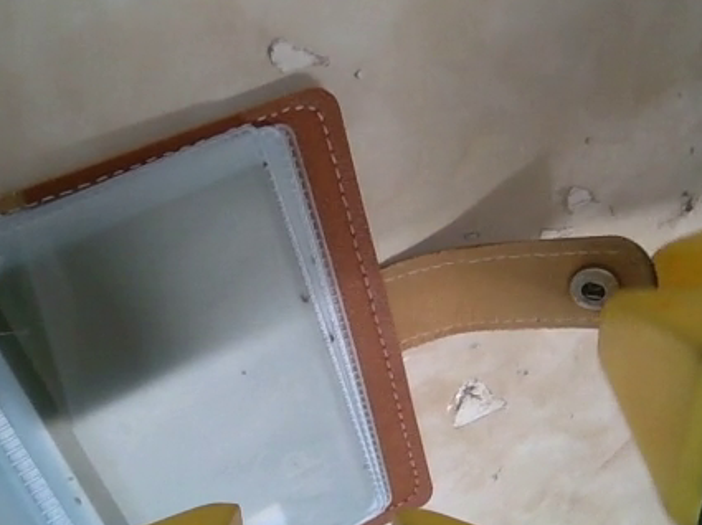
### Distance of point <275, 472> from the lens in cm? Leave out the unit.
13.4

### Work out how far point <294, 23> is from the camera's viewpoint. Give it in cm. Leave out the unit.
12.1

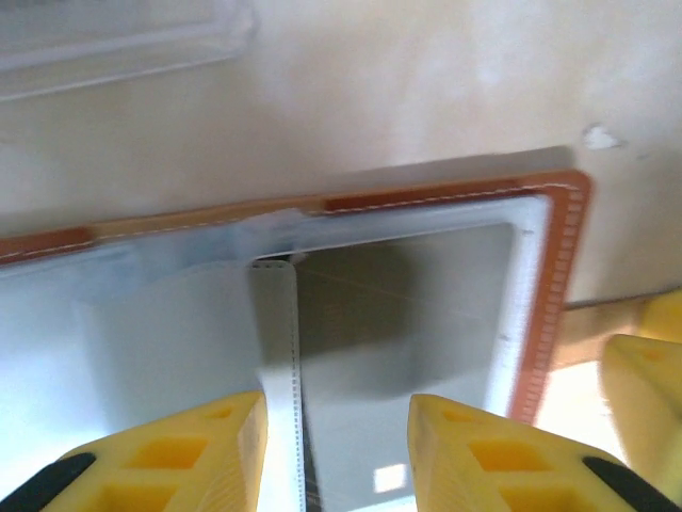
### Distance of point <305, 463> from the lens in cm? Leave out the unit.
11.4

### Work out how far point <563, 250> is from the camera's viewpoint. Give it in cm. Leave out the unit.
10.2

